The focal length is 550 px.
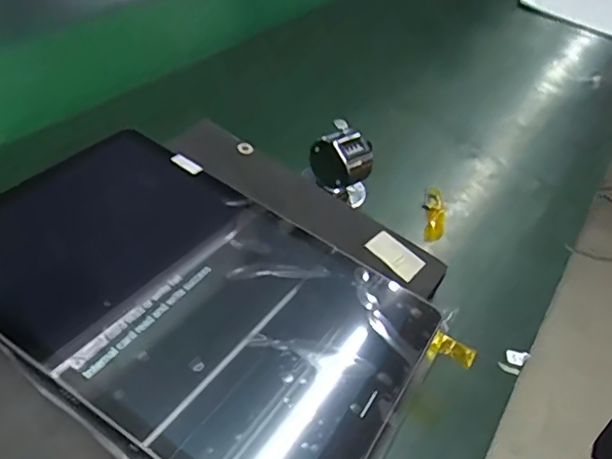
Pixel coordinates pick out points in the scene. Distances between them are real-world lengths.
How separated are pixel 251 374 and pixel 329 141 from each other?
0.660 ft

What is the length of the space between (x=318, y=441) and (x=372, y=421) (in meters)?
0.031

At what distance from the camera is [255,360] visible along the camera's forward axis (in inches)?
11.00

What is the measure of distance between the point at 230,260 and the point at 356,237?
0.306 ft

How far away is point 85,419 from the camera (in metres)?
0.244

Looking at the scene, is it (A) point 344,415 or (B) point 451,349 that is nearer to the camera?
(A) point 344,415

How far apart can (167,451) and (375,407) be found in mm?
102

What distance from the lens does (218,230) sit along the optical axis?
338mm

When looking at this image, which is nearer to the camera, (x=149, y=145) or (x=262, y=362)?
(x=262, y=362)

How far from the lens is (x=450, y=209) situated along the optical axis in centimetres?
45.9

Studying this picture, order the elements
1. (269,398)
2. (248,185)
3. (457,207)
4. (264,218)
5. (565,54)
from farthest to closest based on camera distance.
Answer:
(565,54) > (457,207) > (248,185) > (264,218) > (269,398)

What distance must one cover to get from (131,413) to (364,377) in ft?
0.376

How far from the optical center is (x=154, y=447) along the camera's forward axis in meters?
0.240

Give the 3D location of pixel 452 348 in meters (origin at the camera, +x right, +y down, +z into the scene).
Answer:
(0.084, 0.068, 0.316)

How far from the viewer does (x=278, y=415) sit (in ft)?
0.860

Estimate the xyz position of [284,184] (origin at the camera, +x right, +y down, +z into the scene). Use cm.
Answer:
(-1.5, -3.3, 39.7)

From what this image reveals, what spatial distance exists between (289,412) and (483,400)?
0.136 m

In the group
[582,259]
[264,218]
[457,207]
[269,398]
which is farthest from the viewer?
[582,259]

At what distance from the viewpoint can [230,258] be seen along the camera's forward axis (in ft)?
1.060

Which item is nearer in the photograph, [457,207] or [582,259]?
[457,207]

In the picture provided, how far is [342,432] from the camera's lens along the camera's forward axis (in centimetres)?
26.4

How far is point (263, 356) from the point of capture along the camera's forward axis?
0.924ft

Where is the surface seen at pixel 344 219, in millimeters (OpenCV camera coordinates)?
(27, -7, 383)
